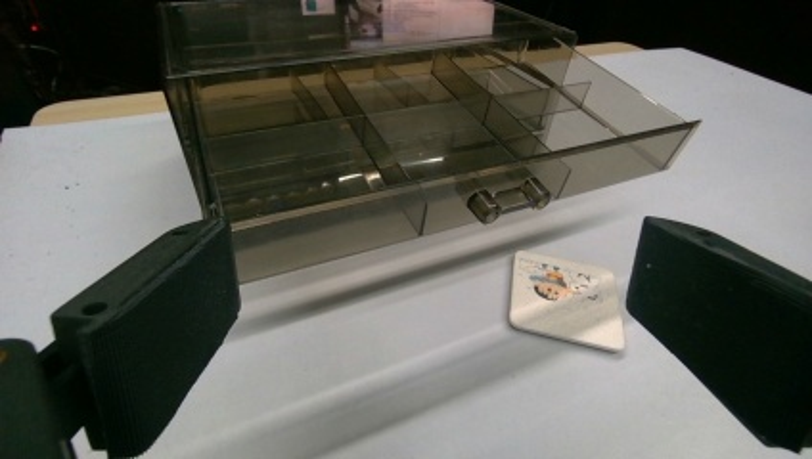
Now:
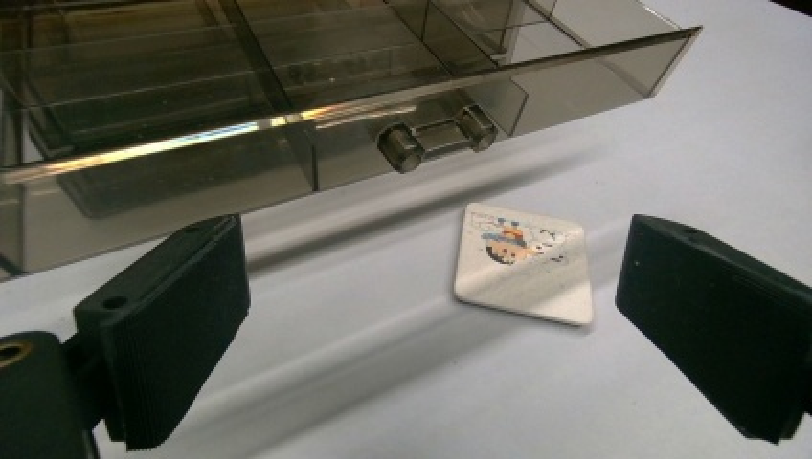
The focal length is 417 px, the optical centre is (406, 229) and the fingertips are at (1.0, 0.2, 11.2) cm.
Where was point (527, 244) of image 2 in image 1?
[567, 284]
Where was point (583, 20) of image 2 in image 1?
[608, 109]
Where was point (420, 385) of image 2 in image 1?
[485, 392]
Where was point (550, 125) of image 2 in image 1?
[587, 190]
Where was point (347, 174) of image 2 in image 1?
[442, 224]
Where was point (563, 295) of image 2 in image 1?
[599, 326]
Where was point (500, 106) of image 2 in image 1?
[551, 177]
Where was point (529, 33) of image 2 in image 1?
[564, 117]
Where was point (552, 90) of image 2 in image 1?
[589, 166]
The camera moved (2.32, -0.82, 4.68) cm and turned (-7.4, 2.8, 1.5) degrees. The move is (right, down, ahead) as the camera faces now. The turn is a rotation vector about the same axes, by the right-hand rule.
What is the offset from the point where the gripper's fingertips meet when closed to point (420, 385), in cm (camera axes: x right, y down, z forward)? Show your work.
In image 1: (485, 392)
Lens distortion: small
Without the rotation = (485, 392) rotated by (7.4, -2.8, -1.5) degrees = (465, 330)
Disparity in y = 330 - 385 = -55 px
Pixels from centre = 330 - 229 = 101 px
Depth = (focal length · move down - pixels from centre · move ahead) / disparity = (417 · (-0.82) - 101 · 4.68) / (-55) = (-341.94 - 472.68) / (-55) = -814.62 / (-55) = 14.8 cm
Right of the camera = (x - centre x) · depth / focal length = (420 - 406) · 14.8 / 417 = 0.5 cm
Down from the camera = (y - centre y) · depth / focal length = (385 - 229) · 14.8 / 417 = 5.5 cm
From the fingertips = (right, down, depth) - fingertips = (0.5, 5.5, 14.8) - (1.0, 0.2, 11.2) = (-0.5, 5.3, 3.6) cm
If I closed now, would that point be between the fingertips? no
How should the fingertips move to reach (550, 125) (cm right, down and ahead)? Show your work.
In image 1: (587, 190)
Lens distortion: small
Without the rotation = (587, 190) rotated by (7.4, -2.8, -1.5) degrees = (565, 132)
Disparity in x = 565 - 550 = 15 px
Pixels from centre = 565 - 406 = 159 px
Depth = (focal length · move right - pixels from centre · move ahead) / disparity = (417 · 2.32 - 159 · 4.68) / 15 = (967.44 - 744.12) / 15 = 223.32 / 15 = 14.9 cm
Right of the camera = (x - centre x) · depth / focal length = (550 - 406) · 14.9 / 417 = 5.1 cm
Down from the camera = (y - centre y) · depth / focal length = (125 - 229) · 14.9 / 417 = -3.7 cm
From the fingertips = (right, down, depth) - fingertips = (5.1, -3.7, 14.9) - (1.0, 0.2, 11.2) = (4.1, -3.9, 3.7) cm
If I closed now, would that point be between the fingertips? no
